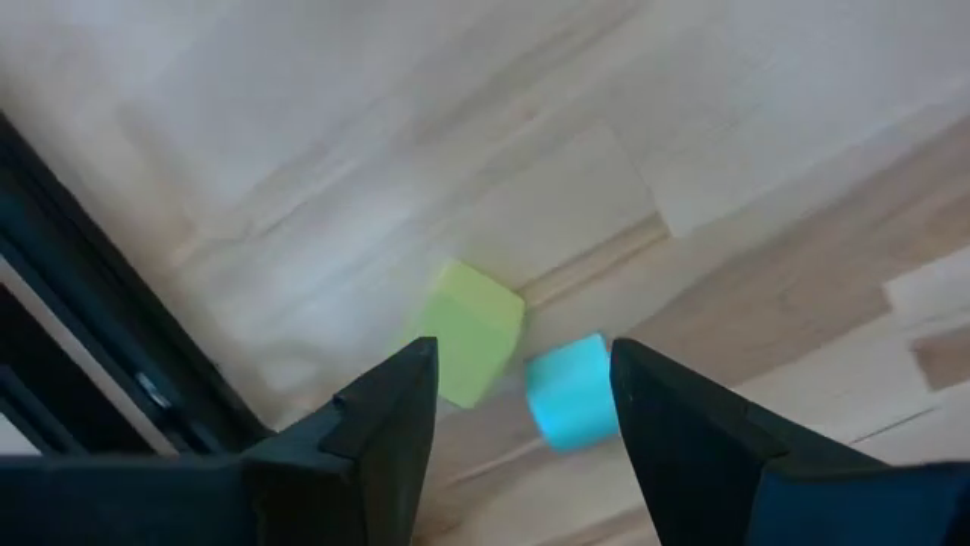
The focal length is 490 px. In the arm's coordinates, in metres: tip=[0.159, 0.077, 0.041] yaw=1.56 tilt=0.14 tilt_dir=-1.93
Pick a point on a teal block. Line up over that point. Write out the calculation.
Teal block: pixel (569, 393)
Going straight down, the gripper lands at: (541, 287)
Offset right in the picture ~ 0.010 m
Offset up in the picture ~ -0.033 m
Picture right, in the arm's axes = (cos(yaw), sin(yaw)) = (cos(1.56), sin(1.56)) = (0.011, 1.000)
Picture up, in the arm's axes = (-sin(yaw), cos(yaw)) = (-1.000, 0.011)
Move = offset right * picture right + offset up * picture up = 0.010 * (0.011, 1.000) + (-0.033) * (-1.000, 0.011) = (0.033, 0.010) m
Target = tip + move = (0.159, 0.077) + (0.033, 0.010) = (0.192, 0.087) m
Length of the move = sqrt(0.033**2 + 0.010**2) = 0.034 m
Lined up to begin with (within 0.02 m)? 0.034 >= 0.02, so no
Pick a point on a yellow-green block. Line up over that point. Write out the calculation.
Yellow-green block: pixel (473, 332)
Going straight down, the gripper lands at: (541, 287)
Offset right in the picture ~ -0.018 m
Offset up in the picture ~ -0.005 m
Picture right, in the arm's axes = (cos(yaw), sin(yaw)) = (cos(1.56), sin(1.56)) = (0.011, 1.000)
Picture up, in the arm's axes = (-sin(yaw), cos(yaw)) = (-1.000, 0.011)
Move = offset right * picture right + offset up * picture up = -0.018 * (0.011, 1.000) + (-0.005) * (-1.000, 0.011) = (0.005, -0.018) m
Target = tip + move = (0.159, 0.077) + (0.005, -0.018) = (0.164, 0.059) m
Length of the move = sqrt(0.005**2 + (-0.018)**2) = 0.019 m
Lined up to begin with (within 0.02 m)? 0.019 < 0.02, so yes
